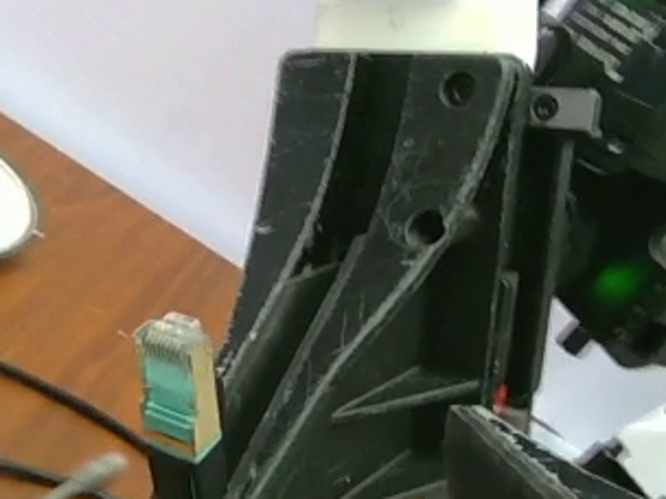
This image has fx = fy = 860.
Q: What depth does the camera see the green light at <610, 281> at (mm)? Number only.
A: 306
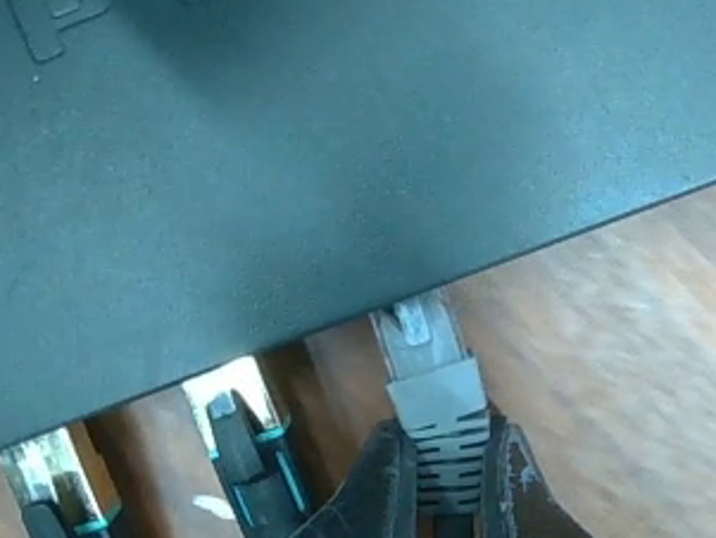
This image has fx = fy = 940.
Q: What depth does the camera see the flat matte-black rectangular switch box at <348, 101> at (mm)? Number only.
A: 120
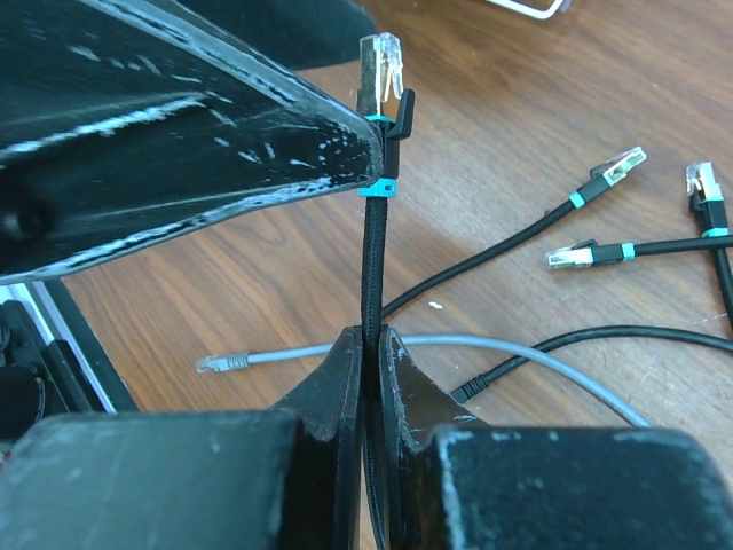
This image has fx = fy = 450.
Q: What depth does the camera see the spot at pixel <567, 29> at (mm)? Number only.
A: 287
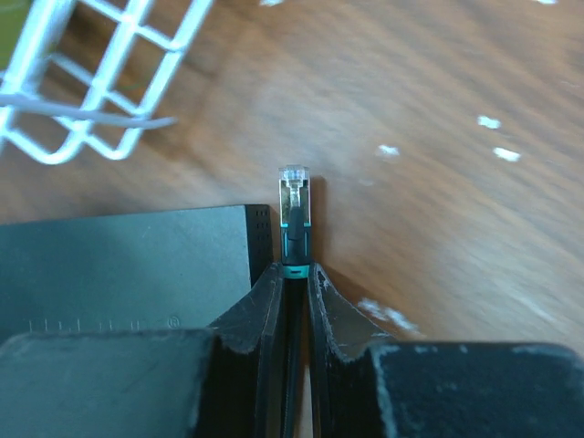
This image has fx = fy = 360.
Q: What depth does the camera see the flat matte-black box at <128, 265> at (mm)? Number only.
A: 151
